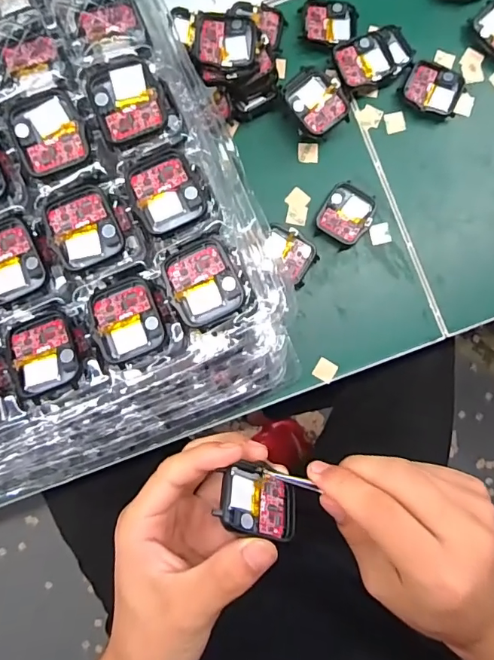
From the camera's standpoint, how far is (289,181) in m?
0.37

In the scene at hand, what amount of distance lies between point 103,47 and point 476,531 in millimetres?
330

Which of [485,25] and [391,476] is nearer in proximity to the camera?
[391,476]

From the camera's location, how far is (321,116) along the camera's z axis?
0.34 m

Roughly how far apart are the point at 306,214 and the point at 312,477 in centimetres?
20.6

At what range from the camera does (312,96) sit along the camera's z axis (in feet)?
1.12

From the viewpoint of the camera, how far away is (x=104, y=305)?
260mm

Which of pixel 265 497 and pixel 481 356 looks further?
pixel 481 356

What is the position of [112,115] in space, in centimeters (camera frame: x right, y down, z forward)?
(-7.6, -12.1, 26.0)

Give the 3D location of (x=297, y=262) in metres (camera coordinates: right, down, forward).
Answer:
(0.038, -0.051, 0.349)

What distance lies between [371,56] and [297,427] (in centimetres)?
80.1

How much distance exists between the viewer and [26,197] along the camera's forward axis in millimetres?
262

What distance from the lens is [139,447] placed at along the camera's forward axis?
339 mm

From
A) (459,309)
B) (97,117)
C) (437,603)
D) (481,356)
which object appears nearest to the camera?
(437,603)

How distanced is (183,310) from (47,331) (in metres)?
0.08

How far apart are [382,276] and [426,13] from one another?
21.8 centimetres

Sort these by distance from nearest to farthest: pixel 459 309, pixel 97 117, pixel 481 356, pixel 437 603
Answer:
pixel 437 603 < pixel 97 117 < pixel 459 309 < pixel 481 356

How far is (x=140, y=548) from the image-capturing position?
252mm

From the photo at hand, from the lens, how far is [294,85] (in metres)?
0.35

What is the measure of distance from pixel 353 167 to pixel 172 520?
286mm

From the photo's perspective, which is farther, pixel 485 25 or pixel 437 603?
pixel 485 25

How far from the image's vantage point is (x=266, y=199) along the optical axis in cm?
36.8

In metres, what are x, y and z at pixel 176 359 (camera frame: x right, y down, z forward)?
(-0.040, 0.017, 0.268)
